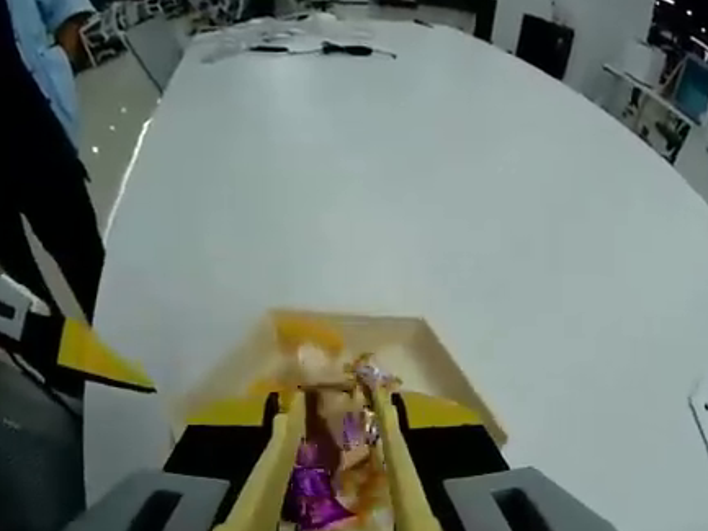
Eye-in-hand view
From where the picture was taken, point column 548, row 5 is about 171.0 cm away.
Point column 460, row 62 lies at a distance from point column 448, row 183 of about 67.2 cm.
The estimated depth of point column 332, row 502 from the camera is 17.6 cm.
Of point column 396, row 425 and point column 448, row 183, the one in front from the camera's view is point column 396, row 425.
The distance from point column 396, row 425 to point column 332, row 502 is 13.9 cm.
